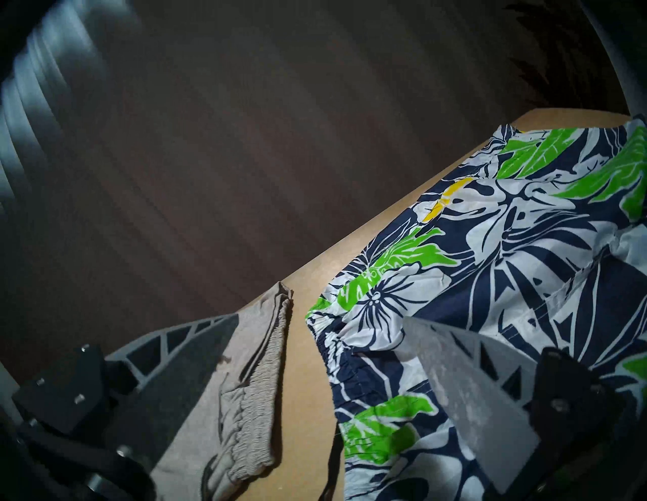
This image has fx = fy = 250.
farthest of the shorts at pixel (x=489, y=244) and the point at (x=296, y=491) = The shorts at pixel (x=489, y=244)
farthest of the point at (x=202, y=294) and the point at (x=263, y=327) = The point at (x=202, y=294)
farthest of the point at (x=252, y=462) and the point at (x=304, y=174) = The point at (x=304, y=174)
